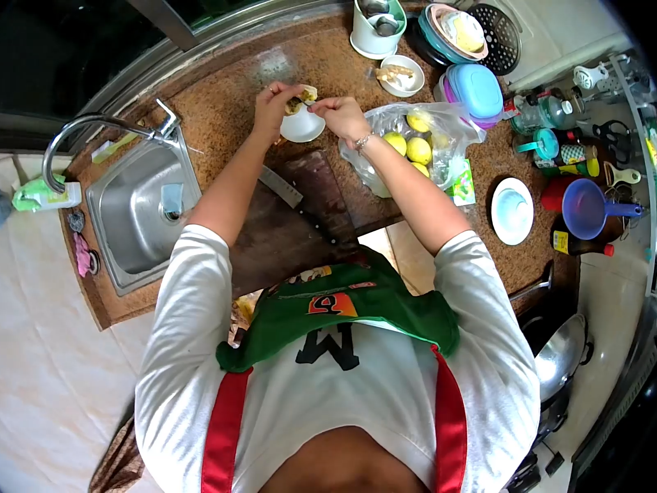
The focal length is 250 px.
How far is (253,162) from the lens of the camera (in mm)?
367

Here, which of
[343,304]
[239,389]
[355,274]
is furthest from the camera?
[355,274]

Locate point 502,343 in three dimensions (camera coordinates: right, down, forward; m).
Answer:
(0.174, 0.093, 0.191)

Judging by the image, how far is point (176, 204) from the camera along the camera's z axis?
739mm

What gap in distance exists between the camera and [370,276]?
1.279 feet

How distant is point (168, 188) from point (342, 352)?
809 mm

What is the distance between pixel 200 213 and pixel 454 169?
1.573ft

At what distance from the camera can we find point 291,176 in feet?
1.695

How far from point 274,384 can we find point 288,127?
19.31 inches

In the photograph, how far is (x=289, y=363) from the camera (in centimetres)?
20.8

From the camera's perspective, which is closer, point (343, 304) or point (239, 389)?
point (239, 389)

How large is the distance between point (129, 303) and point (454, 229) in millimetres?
872

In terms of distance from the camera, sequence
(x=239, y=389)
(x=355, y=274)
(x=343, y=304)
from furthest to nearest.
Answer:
1. (x=355, y=274)
2. (x=343, y=304)
3. (x=239, y=389)

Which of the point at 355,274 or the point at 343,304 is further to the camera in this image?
the point at 355,274

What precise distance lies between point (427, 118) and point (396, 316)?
42.6cm

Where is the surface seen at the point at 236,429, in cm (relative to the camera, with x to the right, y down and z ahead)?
(-6.3, 13.4, 13.8)

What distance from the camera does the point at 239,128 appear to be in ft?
1.720

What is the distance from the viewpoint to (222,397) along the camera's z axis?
0.522ft

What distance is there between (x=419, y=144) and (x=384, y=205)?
165mm

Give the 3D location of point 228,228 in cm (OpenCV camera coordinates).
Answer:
(-14.2, -2.6, 33.8)

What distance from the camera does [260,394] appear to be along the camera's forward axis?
0.166 m

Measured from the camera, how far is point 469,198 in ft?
1.711
